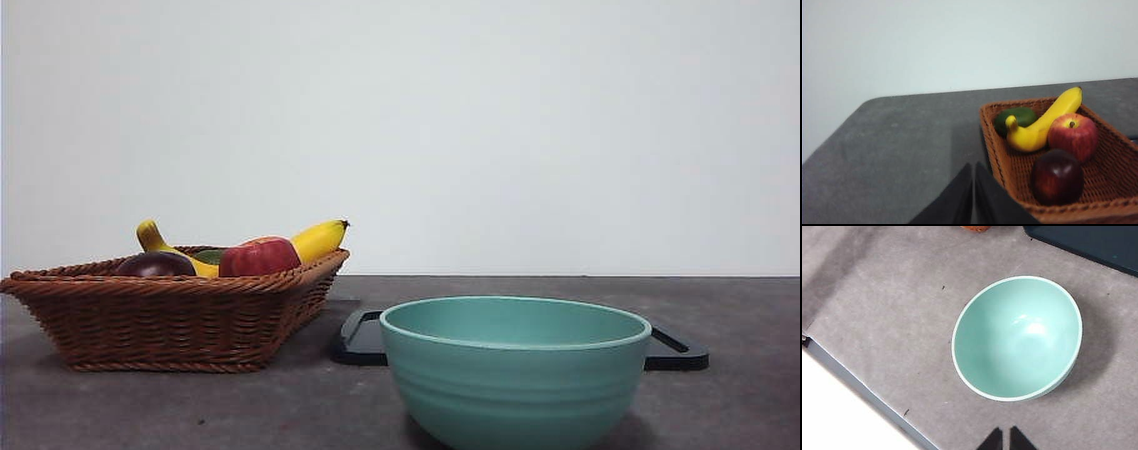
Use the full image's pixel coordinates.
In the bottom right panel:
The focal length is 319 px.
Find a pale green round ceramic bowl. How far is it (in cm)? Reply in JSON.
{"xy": [1018, 338], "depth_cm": 33.3}
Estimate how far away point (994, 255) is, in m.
0.390
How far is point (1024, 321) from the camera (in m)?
0.330
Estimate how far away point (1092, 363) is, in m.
0.308
